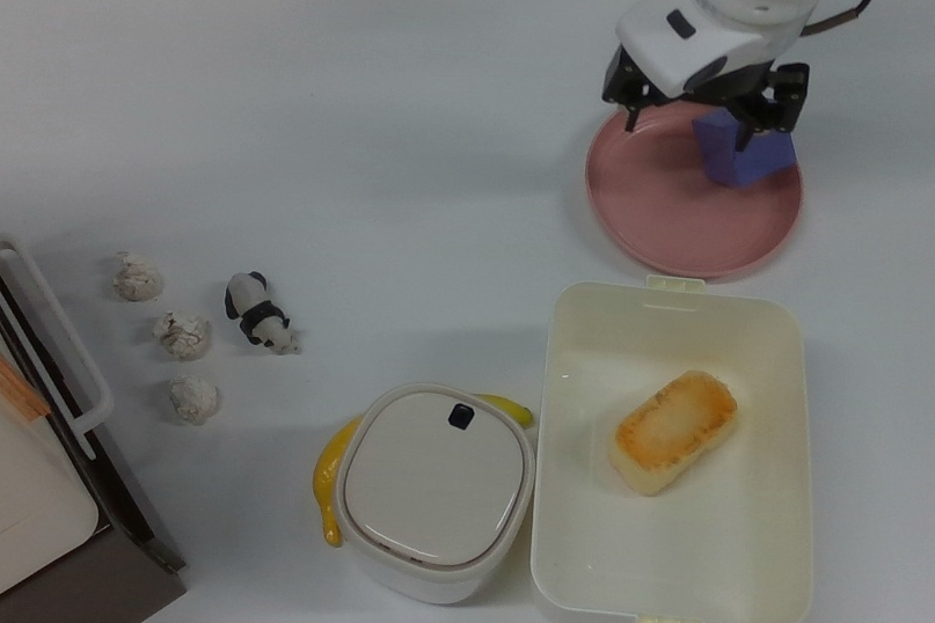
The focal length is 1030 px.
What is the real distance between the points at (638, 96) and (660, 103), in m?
0.020
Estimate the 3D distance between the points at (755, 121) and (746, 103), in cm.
1.6
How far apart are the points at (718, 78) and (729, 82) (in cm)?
0.9
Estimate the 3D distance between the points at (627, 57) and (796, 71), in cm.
12.6
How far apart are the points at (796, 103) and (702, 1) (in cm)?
15.8
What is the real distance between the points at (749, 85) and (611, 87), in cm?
11.4
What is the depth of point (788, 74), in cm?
77.0
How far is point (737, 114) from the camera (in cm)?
79.6
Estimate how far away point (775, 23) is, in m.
0.648
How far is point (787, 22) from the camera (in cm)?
65.0
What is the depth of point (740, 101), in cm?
78.5
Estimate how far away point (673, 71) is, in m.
0.662
